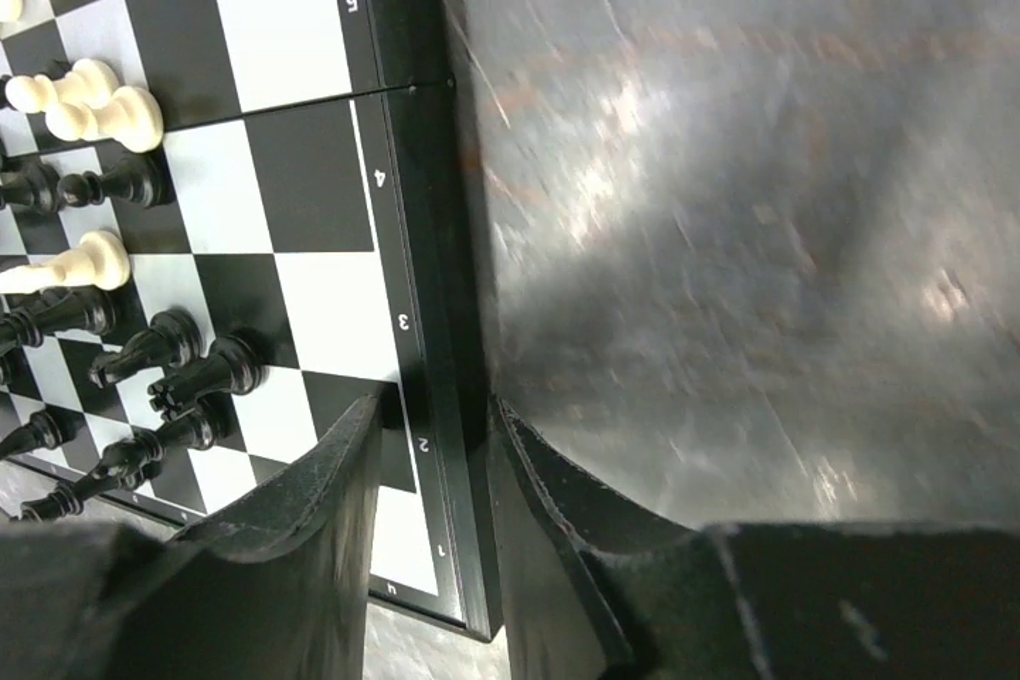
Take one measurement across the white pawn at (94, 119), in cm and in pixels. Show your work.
Physical span ≈ 2.6 cm
Edges: (46, 119), (162, 119)
Span in the image = 162 - 46 = 116 px
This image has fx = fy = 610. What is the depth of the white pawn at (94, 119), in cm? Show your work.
Depth = focal length * physical span / span in the image = 610 * 2.6 / 116 = 13.7 cm
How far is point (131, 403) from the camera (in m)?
0.217
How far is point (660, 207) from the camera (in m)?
0.114
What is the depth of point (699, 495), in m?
0.132
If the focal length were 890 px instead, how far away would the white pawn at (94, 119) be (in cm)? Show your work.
Depth = focal length * physical span / span in the image = 890 * 2.6 / 116 = 19.9 cm
